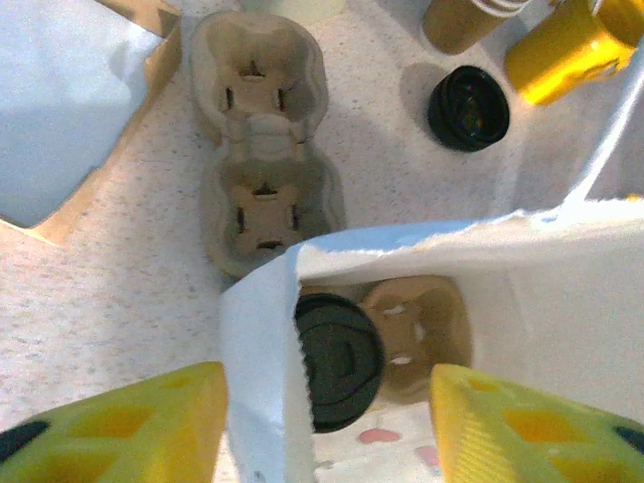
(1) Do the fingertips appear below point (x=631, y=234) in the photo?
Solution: Yes.
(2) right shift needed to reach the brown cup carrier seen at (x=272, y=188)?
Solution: No.
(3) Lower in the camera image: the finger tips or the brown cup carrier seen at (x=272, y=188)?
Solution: The finger tips are lower in the camera image.
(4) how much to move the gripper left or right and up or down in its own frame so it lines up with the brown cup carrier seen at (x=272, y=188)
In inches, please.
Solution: Move the gripper 1.9 inches left and 1.5 inches down.
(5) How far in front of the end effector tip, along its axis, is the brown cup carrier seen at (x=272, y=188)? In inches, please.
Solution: It's 9.6 inches.
